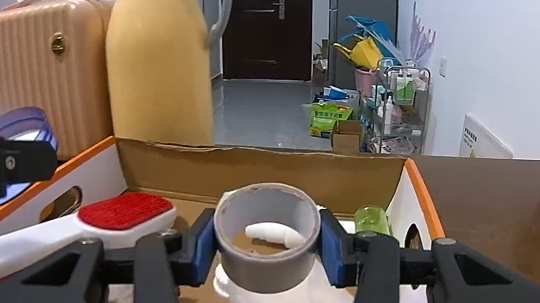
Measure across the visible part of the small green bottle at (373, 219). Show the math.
Actual span: about 3.1 cm
Opposite edges: (353, 218), (388, 221)
Apparent span = sqrt((388 - 353)^2 + (221 - 218)^2) = 35 px
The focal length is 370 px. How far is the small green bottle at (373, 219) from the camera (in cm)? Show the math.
Depth = focal length * actual span / apparent span = 370 * 3.1 / 35 = 32.8 cm
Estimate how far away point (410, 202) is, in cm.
29.3
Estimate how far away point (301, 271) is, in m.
0.12
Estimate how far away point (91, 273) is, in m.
0.07
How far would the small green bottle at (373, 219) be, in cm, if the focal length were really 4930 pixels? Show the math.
Depth = focal length * actual span / apparent span = 4930 * 3.1 / 35 = 436.7 cm
